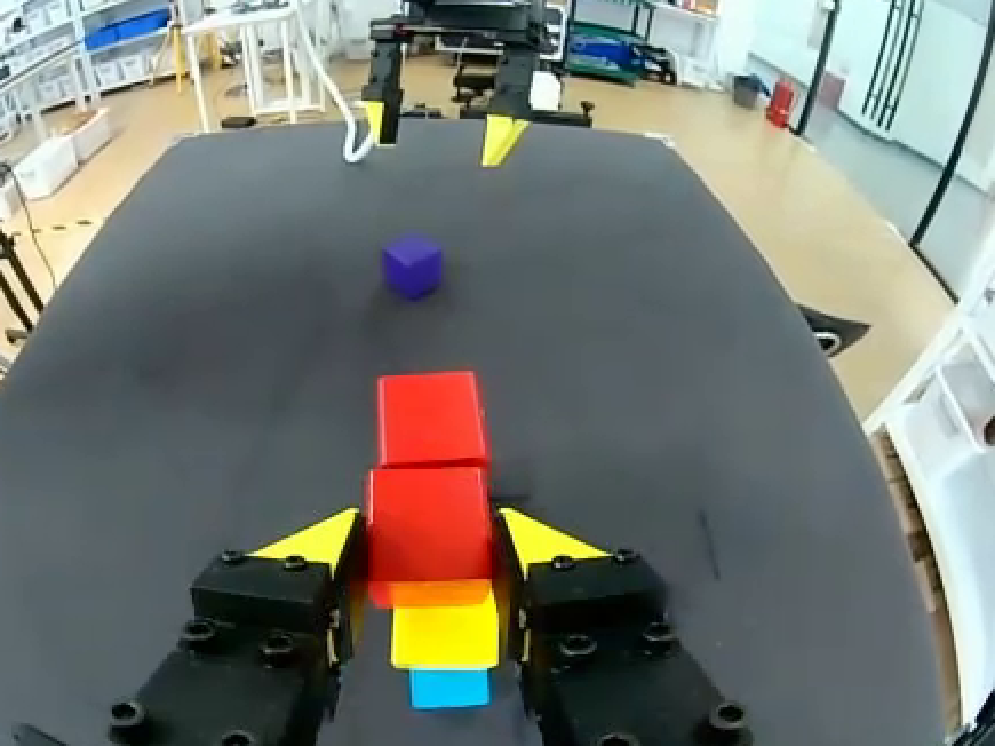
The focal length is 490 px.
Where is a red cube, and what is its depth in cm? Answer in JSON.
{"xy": [428, 415], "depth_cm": 13.3}
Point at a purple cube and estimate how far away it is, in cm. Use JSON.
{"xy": [410, 259], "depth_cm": 32.5}
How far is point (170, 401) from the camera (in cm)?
26.9
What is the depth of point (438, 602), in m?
0.105
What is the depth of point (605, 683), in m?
0.054
